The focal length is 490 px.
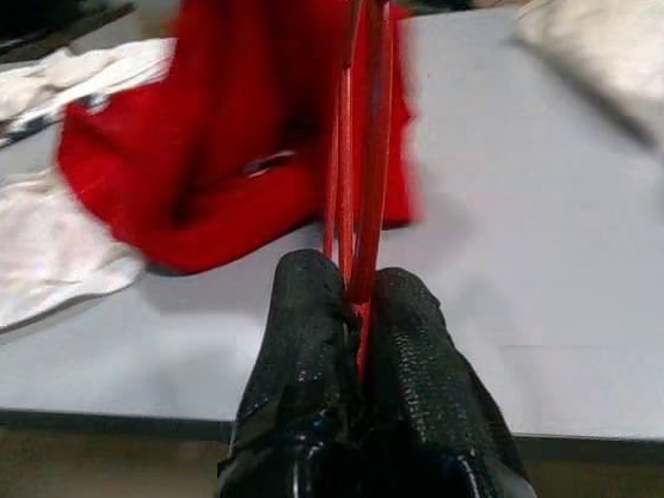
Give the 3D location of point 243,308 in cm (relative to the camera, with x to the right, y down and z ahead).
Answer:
(-4.7, 3.1, 25.0)

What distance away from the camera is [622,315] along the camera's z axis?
0.722 ft

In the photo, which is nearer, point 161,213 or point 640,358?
point 640,358

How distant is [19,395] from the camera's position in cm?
21.9

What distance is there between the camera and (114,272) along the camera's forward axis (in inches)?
11.03

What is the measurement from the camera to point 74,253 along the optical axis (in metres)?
0.289

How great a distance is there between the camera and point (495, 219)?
289mm

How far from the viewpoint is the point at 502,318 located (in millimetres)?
227

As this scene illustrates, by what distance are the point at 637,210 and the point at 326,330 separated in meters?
0.276

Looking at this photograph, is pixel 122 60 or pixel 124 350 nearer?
pixel 124 350

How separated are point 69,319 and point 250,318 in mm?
103

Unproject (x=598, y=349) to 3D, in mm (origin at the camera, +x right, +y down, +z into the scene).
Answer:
(112, 42, 207)

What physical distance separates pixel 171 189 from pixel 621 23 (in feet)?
1.398

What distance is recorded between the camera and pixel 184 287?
269mm

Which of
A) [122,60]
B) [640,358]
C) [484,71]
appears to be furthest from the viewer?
[122,60]

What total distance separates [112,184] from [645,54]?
1.364ft

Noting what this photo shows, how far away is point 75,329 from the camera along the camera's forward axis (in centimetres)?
25.0

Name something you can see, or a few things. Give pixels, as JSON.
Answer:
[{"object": "thin red wire hanger", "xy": [363, 105]}]
